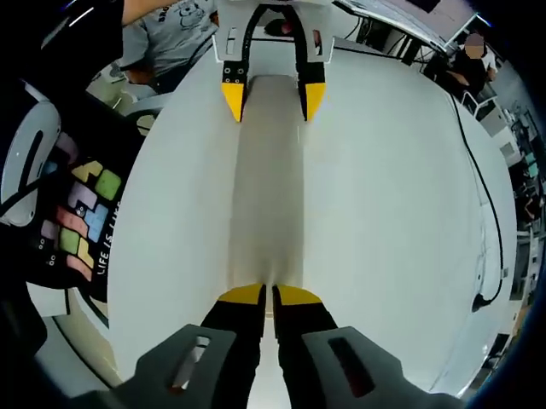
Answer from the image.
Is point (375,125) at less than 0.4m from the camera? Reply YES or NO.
YES
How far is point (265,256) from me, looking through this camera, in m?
0.127
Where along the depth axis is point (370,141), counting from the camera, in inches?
7.1
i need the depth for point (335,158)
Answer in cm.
17.5
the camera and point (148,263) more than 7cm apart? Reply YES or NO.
YES
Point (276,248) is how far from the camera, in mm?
128
